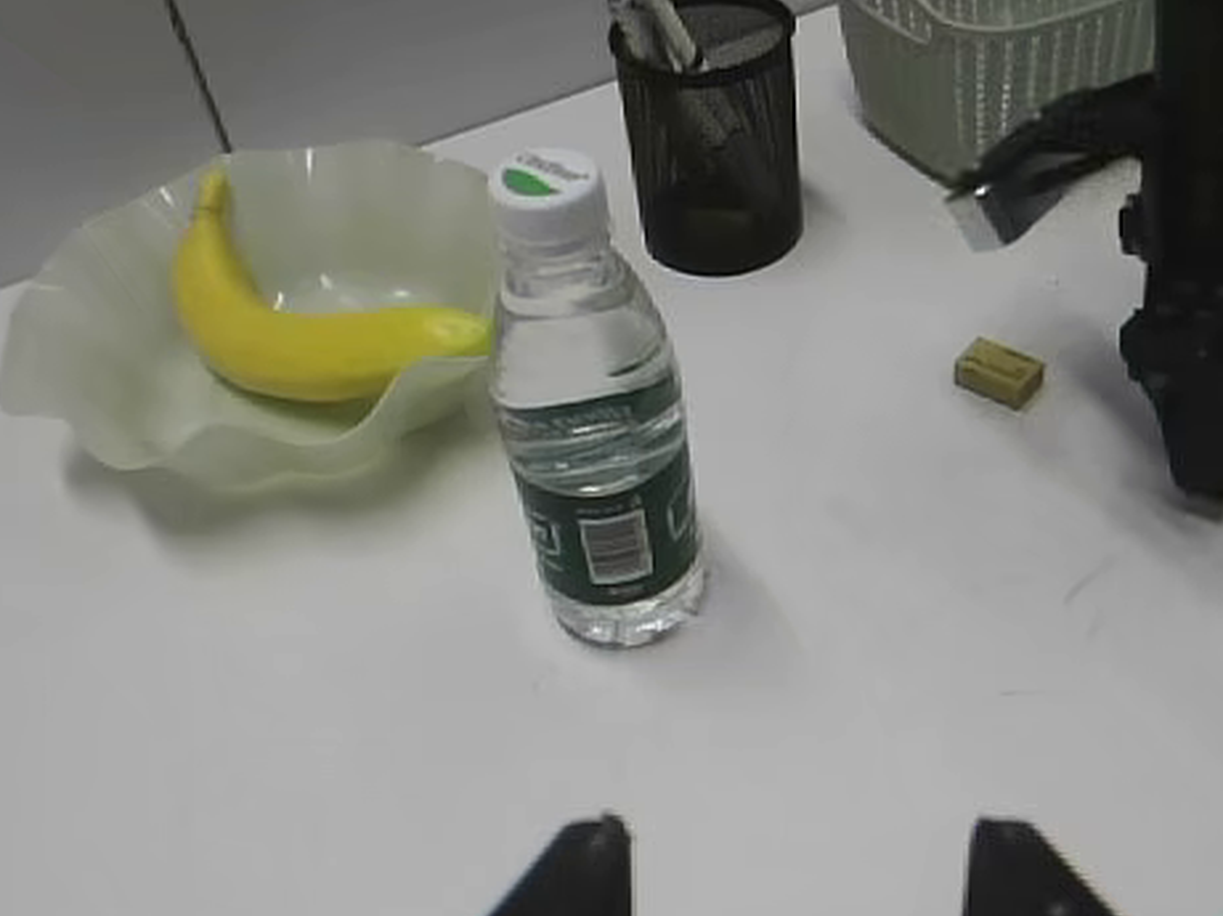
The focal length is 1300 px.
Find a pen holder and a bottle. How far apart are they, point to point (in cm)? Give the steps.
Pen holder: at (712, 131), depth ≈ 55.3 cm
Bottle: at (587, 404), depth ≈ 37.2 cm
Gap in the image plane ≈ 14.0 cm
Depth gap = 55.3 − 37.2 = 18.1 cm
Distance = √(gap in the image plane² + depth gap²) = √(14.0² + 18.1²) = 22.9 cm
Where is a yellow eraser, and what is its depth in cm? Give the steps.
Location: (1001, 373)
Edges: (961, 357), (1039, 390)
Size in pixels = √((1039 − 961)² + (390 − 357)²) = 85 px
True size ≈ 3.4 cm
Distance = focal length × true size / size in pixels = 1300 × 3.4 / 85 = 52.0 cm
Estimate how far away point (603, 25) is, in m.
0.714
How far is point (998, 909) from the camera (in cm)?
10.0
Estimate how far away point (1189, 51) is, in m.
0.376
